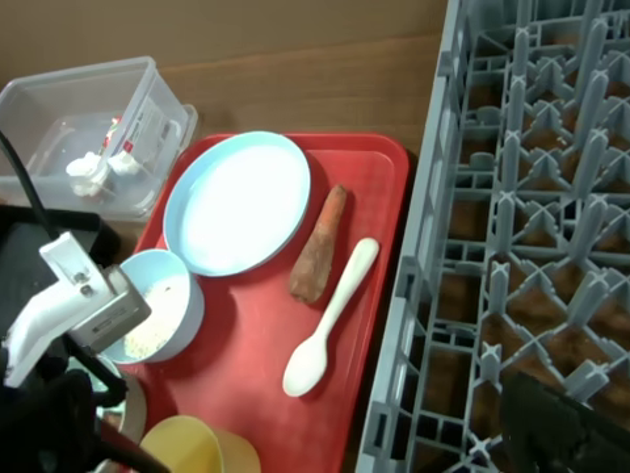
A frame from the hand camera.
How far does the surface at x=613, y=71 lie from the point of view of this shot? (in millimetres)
384

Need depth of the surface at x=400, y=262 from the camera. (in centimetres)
28.9

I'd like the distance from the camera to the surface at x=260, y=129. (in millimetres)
541

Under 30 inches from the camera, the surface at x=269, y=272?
yes

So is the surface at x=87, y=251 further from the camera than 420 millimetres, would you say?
yes

